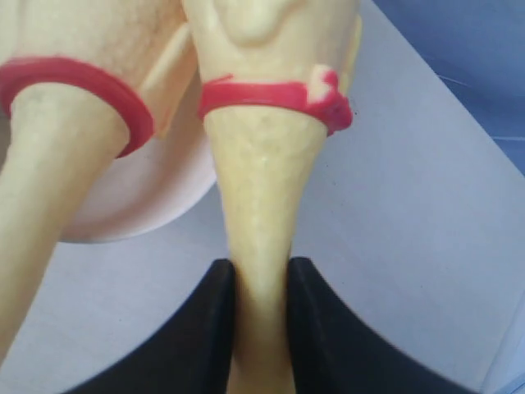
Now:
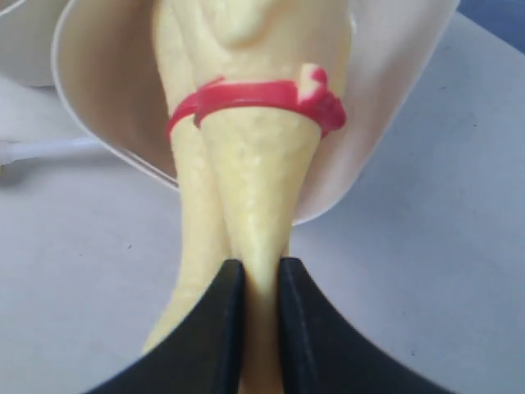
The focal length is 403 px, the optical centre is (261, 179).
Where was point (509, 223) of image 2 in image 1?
[371, 218]
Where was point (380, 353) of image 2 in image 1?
on the gripper
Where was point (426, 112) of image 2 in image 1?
hidden
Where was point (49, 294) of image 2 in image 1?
out of view
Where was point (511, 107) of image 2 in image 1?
[394, 101]
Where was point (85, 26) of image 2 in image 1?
out of view
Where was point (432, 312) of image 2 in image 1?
hidden
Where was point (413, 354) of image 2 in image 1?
hidden
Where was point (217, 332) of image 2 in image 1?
on the gripper
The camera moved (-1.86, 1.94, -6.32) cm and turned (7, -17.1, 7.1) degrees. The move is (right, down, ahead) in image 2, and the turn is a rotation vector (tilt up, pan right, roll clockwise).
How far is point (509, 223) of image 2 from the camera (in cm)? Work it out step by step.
In image 1: (371, 218)
Lens distortion: small
Corrected for the turn = (371, 218) rotated by (-7, 17.1, -7.1) degrees = (528, 254)
Parallax in y = 254 − 223 = 31 px
Pixels from centre = 254 − 179 = 75 px
Depth = (focal length × move down − pixels from centre × move ahead) / parallax = (403 × 1.94 − 75 × (-6.32)) / 31 = (781.82 − (-474)) / 31 = 1255.82 / 31 = 40.5 cm
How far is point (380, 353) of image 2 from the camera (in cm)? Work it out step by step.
In image 1: it moves with the camera, so can't triangulate
Depth by eye ≈ 7.1 cm
